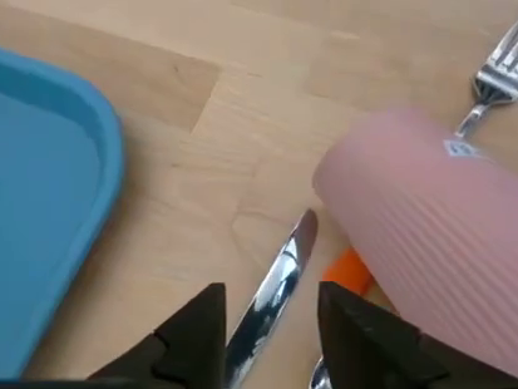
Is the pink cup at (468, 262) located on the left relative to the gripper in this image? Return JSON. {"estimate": false}
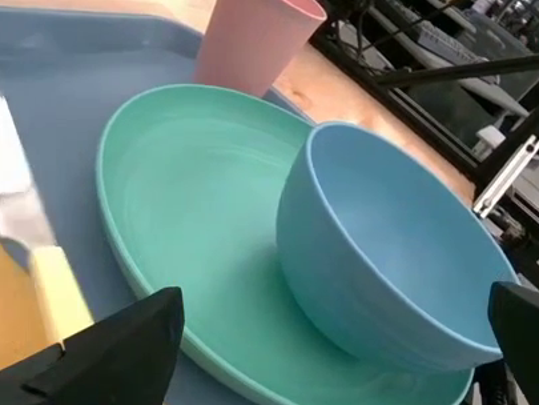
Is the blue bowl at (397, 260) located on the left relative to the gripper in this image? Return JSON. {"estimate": false}
